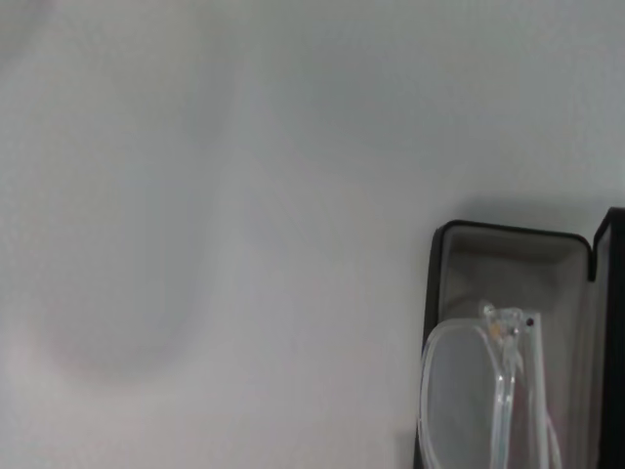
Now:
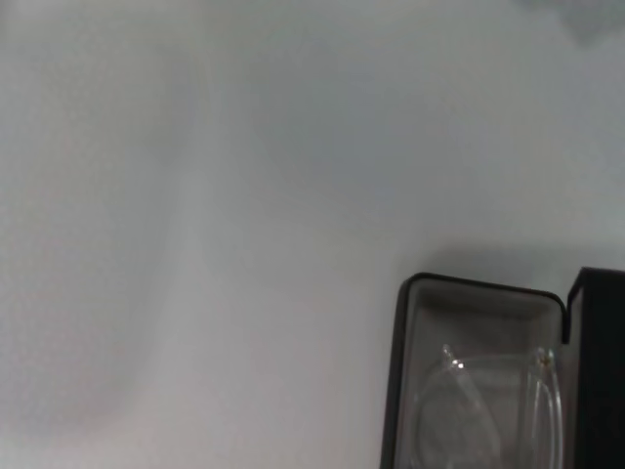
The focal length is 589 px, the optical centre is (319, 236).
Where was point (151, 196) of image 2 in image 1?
[195, 157]
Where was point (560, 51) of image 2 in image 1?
out of view
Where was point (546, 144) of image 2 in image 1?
[571, 92]
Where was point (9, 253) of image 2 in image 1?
[67, 214]
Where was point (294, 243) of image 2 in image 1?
[330, 197]
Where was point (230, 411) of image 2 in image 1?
[278, 354]
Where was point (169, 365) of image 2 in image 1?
[219, 313]
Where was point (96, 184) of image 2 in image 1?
[142, 146]
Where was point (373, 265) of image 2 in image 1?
[406, 215]
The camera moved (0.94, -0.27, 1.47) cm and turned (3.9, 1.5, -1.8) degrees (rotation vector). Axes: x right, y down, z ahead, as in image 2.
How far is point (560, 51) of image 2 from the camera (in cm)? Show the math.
In image 1: out of view, so can't triangulate
Estimated depth ≈ 29.6 cm
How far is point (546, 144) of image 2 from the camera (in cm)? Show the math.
In image 1: (571, 92)
Lens distortion: small
With the camera's turn undone = (571, 92) rotated by (-3.9, -1.5, 1.8) degrees = (553, 143)
Parallax in x = 553 − 546 = 7 px, too small to triangulate
Estimated depth ≈ 28.5 cm
